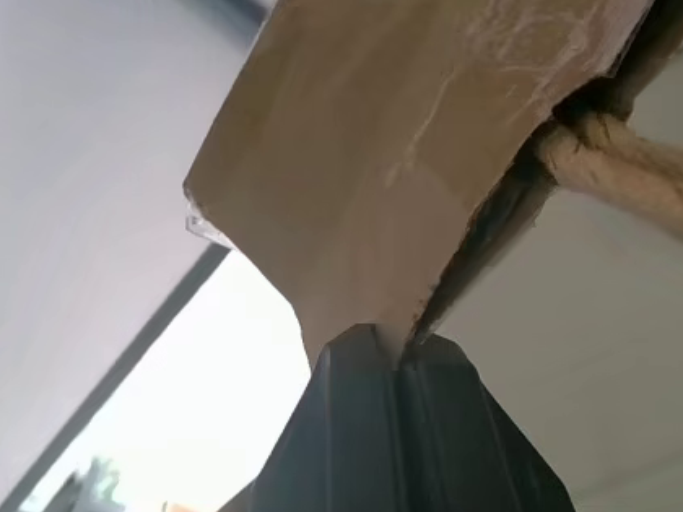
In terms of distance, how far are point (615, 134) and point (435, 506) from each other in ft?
0.166

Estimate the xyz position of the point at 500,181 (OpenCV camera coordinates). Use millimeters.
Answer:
(20, -9, 81)

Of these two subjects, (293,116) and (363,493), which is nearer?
(363,493)

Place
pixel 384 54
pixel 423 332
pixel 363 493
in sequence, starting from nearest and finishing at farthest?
pixel 363 493 < pixel 423 332 < pixel 384 54

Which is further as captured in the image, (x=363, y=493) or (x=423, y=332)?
(x=423, y=332)

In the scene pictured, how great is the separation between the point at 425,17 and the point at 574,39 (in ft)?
0.176

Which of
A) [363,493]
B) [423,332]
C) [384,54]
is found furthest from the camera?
[384,54]

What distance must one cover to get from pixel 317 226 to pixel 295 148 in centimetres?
2.3

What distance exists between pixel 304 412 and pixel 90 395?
866 millimetres

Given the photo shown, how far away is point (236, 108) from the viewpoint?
17.5 cm

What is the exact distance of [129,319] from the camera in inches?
32.68

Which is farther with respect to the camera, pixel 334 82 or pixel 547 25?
pixel 334 82

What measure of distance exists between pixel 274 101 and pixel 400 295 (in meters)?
0.091

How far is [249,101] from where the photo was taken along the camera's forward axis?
17.2 cm

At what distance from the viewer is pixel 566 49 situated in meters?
0.082

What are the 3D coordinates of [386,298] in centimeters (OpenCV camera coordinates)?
(0.7, 0.6, 9.5)

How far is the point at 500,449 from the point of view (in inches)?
2.68

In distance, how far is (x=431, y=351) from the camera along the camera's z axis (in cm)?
8.1

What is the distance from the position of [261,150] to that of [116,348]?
74.5cm

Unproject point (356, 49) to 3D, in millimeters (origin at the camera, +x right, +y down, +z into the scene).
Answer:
(3, -46, 147)

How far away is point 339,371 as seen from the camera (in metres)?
0.078

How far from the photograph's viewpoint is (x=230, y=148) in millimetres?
175

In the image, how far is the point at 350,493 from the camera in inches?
2.42
